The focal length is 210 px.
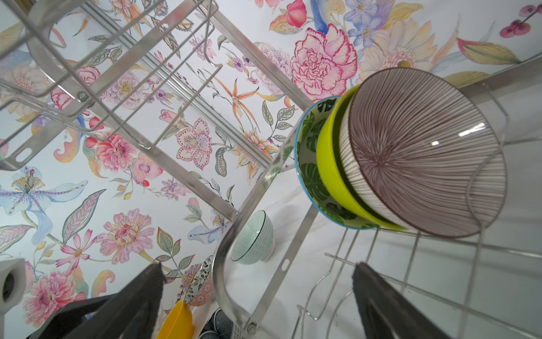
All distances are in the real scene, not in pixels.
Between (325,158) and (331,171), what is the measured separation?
0.01 m

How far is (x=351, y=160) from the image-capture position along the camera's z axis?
0.14 metres

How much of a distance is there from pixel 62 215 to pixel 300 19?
2.564ft

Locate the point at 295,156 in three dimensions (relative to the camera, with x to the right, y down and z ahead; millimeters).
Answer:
(21, -12, 188)

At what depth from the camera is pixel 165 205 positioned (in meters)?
0.67

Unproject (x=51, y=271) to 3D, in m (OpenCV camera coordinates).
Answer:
(-0.604, 0.263, 0.533)

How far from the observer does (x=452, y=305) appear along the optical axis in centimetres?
17.4

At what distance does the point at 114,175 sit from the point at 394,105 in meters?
0.75

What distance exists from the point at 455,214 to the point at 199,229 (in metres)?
0.69

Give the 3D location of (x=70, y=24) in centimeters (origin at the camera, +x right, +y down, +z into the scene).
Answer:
(-67.9, -45.9, 61.7)

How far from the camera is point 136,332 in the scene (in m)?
0.08

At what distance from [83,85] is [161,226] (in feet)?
1.92

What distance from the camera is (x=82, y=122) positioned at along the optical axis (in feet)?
1.97

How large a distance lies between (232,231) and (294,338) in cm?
16.4

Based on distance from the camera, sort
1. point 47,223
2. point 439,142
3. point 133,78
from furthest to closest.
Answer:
point 133,78, point 47,223, point 439,142

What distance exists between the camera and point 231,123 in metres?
0.76

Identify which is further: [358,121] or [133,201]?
[133,201]

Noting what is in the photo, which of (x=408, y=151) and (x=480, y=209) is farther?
(x=408, y=151)

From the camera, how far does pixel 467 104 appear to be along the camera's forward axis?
16.3cm

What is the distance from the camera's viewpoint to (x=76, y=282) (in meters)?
0.55

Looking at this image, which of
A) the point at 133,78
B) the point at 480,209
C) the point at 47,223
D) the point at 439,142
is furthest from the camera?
the point at 133,78

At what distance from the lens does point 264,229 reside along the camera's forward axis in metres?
0.41

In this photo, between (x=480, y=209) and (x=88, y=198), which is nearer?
(x=480, y=209)
